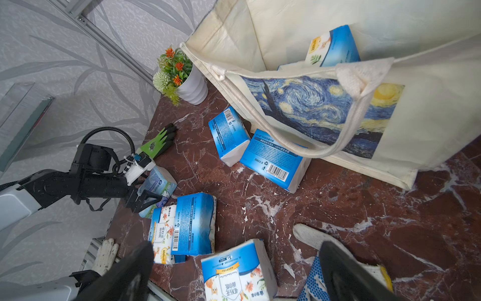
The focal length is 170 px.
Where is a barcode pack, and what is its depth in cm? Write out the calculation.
Pixel: (229, 133)
Opposite edges: (215, 144), (245, 129)
Size in the image = sqrt((245 - 215)^2 + (144 - 129)^2) = 34 px
True size ≈ 9.0 cm
Depth = focal length * true size / size in the image = 170 * 9.0 / 34 = 45.0 cm
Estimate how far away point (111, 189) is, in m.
0.455
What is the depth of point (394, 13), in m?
0.249
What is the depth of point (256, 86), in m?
0.329
